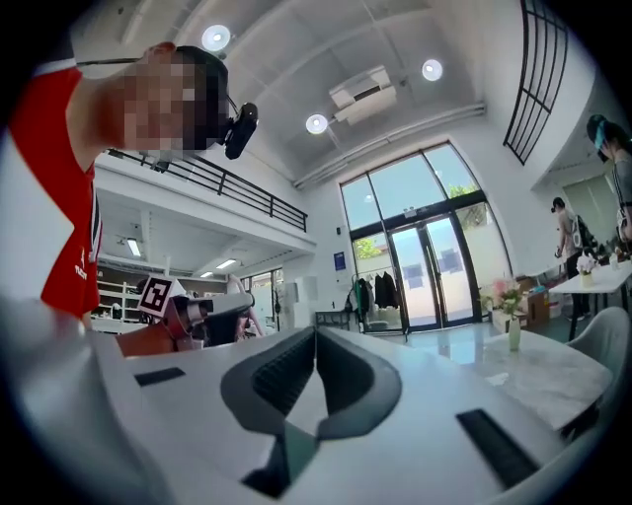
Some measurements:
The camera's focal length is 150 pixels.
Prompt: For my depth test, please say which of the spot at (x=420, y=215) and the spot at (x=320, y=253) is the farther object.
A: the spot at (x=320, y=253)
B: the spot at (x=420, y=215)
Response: A: the spot at (x=320, y=253)

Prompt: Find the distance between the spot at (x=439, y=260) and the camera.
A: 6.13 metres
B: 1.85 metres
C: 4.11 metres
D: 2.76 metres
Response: D: 2.76 metres

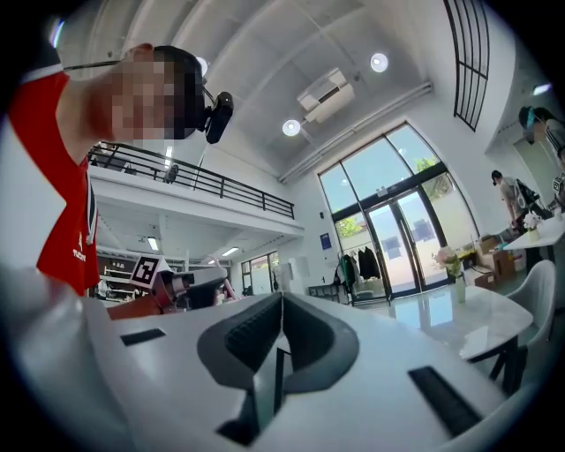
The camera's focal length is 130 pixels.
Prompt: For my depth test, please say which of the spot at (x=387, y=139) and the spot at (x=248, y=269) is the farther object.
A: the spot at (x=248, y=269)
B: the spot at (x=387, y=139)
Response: A: the spot at (x=248, y=269)

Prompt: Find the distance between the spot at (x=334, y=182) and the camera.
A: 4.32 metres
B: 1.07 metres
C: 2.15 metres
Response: A: 4.32 metres

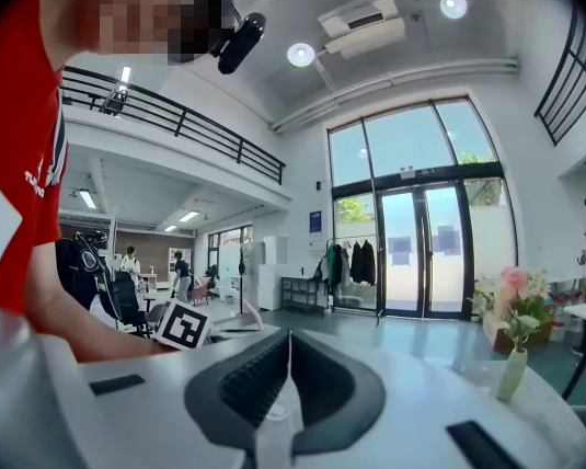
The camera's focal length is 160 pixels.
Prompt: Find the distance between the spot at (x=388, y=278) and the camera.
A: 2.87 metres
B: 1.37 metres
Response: A: 2.87 metres

